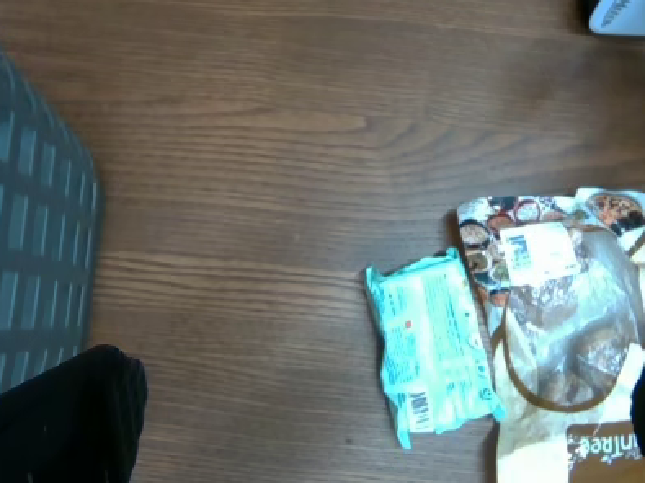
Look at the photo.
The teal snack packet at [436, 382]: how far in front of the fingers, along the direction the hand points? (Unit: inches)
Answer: 7.7 in
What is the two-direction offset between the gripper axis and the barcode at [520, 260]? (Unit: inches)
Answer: Right: 3.8 in; down: 5.3 in
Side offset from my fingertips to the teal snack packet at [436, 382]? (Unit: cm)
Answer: Right: 3.7 cm
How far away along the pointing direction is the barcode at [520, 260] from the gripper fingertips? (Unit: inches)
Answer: 9.5 in
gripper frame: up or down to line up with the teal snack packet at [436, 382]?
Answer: Down
